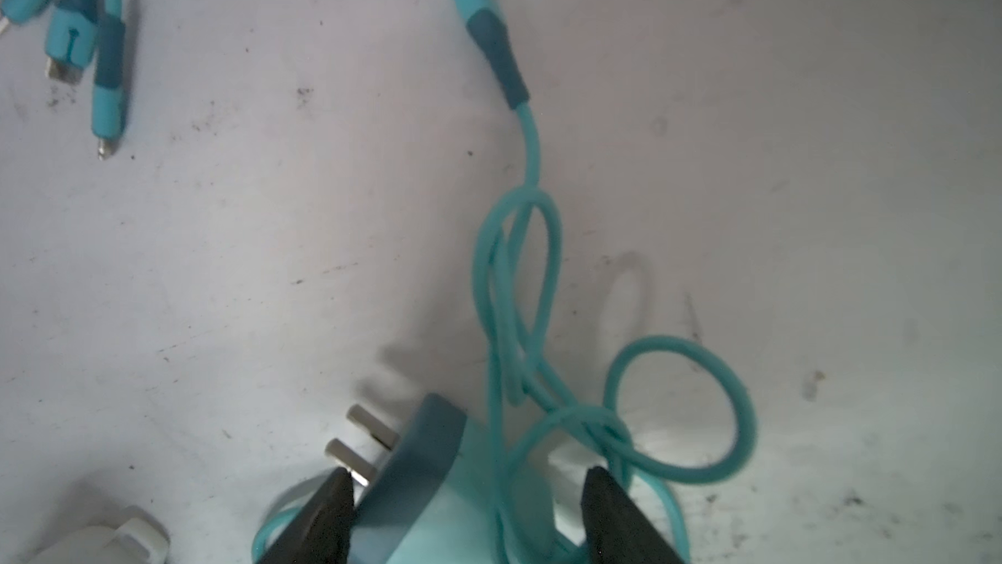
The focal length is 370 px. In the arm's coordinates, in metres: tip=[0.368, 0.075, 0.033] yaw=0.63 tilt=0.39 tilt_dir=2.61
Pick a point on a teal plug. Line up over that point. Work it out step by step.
Teal plug: at (492, 40)
Spot straight below the gripper: (467, 485)
Gap right in the picture ≈ 0.005 m
Gap up in the picture ≈ 0.105 m
Picture right, in the arm's axes = (cos(yaw), sin(yaw)) = (cos(0.63), sin(0.63)) = (0.808, 0.589)
Picture up, in the arm's axes = (-sin(yaw), cos(yaw)) = (-0.589, 0.808)
Move = gap right · picture right + gap up · picture up = 0.005 · (0.808, 0.589) + 0.105 · (-0.589, 0.808) = (-0.058, 0.088) m
New position = tip + move = (0.368, 0.075) + (-0.058, 0.088) = (0.310, 0.163) m
Distance to move = √((-0.058)² + 0.088²) = 0.105 m
Lined up already (within 0.02 m)? 0.105 ≥ 0.02, so no
